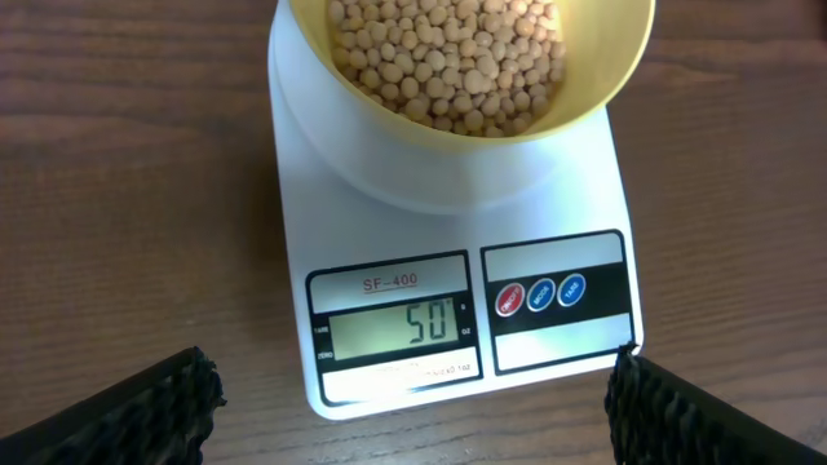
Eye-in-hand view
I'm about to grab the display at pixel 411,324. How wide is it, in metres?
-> 0.017m
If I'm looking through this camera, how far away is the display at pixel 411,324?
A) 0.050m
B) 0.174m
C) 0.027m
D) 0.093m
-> B
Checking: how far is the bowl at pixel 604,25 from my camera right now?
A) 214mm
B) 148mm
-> B
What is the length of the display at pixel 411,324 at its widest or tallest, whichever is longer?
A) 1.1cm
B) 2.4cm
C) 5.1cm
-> C
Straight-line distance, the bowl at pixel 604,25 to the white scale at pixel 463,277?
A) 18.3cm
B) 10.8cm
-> B
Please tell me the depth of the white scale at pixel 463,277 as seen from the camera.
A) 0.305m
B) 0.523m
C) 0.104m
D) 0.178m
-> D
